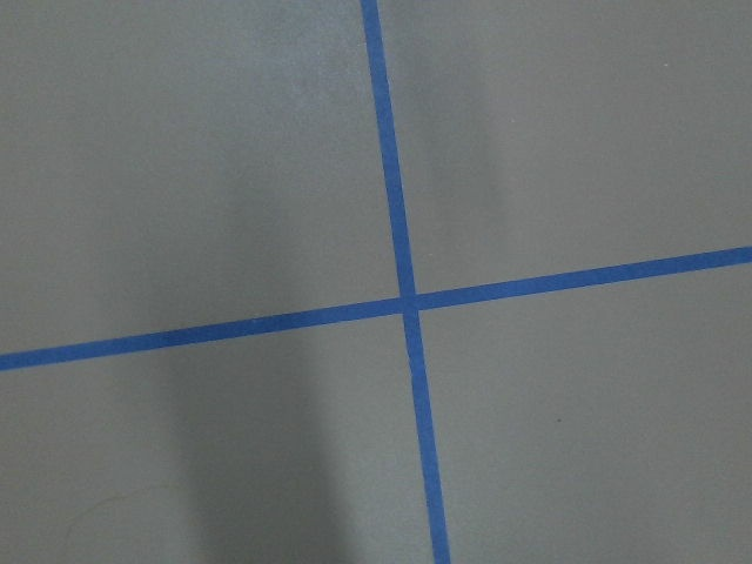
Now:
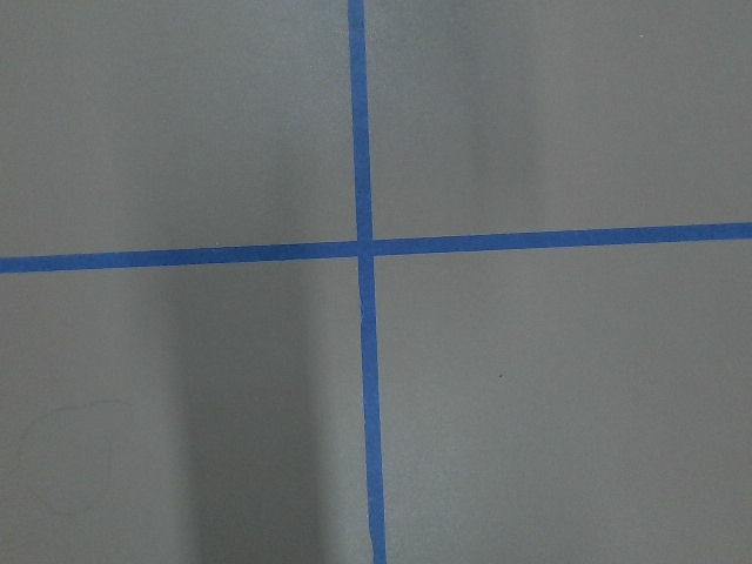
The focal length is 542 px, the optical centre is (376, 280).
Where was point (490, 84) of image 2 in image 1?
[519, 128]
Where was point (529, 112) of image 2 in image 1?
[561, 153]
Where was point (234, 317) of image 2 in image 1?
[281, 387]
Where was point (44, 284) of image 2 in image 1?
[81, 371]
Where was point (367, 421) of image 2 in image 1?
[427, 480]
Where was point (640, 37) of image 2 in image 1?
[664, 69]
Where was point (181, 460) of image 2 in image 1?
[239, 539]
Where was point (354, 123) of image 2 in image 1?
[386, 179]
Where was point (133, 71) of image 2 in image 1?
[156, 145]
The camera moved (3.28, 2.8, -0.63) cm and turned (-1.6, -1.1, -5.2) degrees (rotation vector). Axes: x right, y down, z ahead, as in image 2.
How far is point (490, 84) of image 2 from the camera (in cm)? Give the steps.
In image 1: (519, 128)
Lens distortion: small
With the camera's turn undone = (519, 128) rotated by (1.6, 1.1, 5.2) degrees = (545, 125)
Disparity in x = 545 − 490 = 55 px
Pixels from centre = 545 − 376 = 169 px
Depth = (focal length × move right − pixels from centre × move ahead) / disparity = (542 × 3.28 − 169 × (-0.63)) / 55 = (1777.76 − (-106.47)) / 55 = 1884.23 / 55 = 34.3 cm
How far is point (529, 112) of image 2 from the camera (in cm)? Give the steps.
In image 1: (561, 153)
Lens distortion: small
With the camera's turn undone = (561, 153) rotated by (1.6, 1.1, 5.2) degrees = (586, 154)
Disparity in x = 586 − 529 = 57 px
Pixels from centre = 586 − 376 = 210 px
Depth = (focal length × move right − pixels from centre × move ahead) / disparity = (542 × 3.28 − 210 × (-0.63)) / 57 = (1777.76 − (-132.3)) / 57 = 1910.06 / 57 = 33.5 cm
